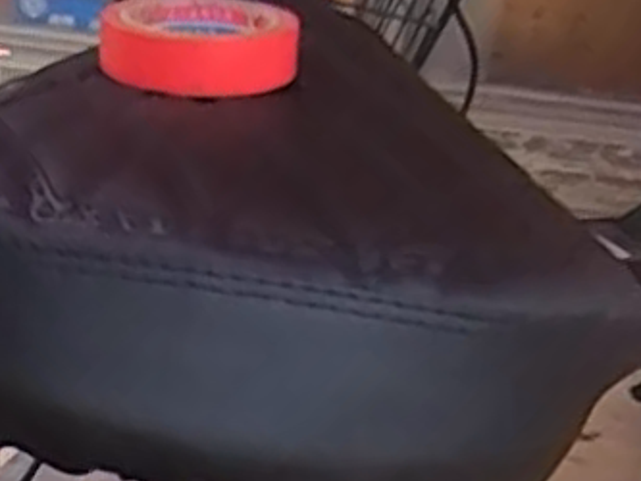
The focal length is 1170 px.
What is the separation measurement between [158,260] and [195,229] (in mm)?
11

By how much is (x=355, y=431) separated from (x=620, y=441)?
1480 mm

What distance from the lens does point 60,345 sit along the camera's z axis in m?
0.24

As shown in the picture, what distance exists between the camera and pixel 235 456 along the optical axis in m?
0.24

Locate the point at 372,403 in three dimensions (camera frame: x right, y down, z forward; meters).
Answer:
(0.010, 0.034, 0.247)

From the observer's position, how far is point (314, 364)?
9.64 inches

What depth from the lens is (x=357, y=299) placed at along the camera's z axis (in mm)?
248

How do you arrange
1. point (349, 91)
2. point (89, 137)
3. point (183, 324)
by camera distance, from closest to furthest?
point (183, 324), point (89, 137), point (349, 91)

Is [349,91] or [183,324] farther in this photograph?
[349,91]

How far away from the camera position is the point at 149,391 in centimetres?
24.2

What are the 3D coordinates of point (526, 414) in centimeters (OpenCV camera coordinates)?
(4.3, 3.7, 25.9)

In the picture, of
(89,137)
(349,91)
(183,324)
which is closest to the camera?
(183,324)

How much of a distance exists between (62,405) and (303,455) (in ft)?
0.17

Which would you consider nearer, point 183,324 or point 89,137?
point 183,324

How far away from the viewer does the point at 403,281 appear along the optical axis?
0.826ft

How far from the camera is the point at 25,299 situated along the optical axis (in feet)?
0.80

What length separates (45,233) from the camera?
24.8cm

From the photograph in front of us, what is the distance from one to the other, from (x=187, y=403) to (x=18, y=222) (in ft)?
0.18

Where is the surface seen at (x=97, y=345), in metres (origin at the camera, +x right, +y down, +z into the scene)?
(-0.047, 0.022, 0.242)

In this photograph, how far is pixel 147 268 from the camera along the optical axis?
0.24 metres

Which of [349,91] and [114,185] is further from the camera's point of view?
[349,91]
